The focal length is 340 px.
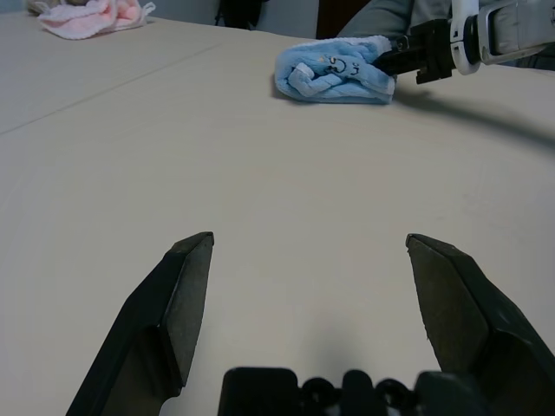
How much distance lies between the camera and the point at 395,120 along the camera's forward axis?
0.425m

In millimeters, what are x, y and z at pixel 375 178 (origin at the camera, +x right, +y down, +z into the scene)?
(92, -30, 321)

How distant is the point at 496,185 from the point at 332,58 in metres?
0.236

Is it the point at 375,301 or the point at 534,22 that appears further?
the point at 534,22

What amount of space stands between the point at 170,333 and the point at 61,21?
32.40 inches

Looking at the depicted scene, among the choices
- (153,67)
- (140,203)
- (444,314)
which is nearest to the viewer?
(444,314)

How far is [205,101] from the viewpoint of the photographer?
44.5cm

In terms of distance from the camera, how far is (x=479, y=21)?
34.0cm

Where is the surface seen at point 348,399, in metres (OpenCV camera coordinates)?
(0.012, 0.033, 0.060)

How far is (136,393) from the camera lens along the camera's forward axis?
0.227 ft

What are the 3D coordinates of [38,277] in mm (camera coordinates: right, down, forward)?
(-153, 43, 217)

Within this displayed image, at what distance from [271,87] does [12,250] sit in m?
0.374

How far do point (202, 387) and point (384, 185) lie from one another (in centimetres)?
22.6

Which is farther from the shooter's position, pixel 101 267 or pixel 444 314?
pixel 101 267

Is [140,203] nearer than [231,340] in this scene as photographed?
No

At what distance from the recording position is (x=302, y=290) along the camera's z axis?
0.718 feet

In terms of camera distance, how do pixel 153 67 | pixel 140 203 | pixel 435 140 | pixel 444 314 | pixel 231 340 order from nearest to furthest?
pixel 444 314 < pixel 231 340 < pixel 140 203 < pixel 435 140 < pixel 153 67

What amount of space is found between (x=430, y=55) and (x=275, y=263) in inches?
12.32

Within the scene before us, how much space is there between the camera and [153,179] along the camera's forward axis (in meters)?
0.305

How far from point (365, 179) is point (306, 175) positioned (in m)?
0.055

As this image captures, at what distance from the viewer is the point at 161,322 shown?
0.073m

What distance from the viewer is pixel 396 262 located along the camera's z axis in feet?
0.794

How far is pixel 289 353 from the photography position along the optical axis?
0.186 m
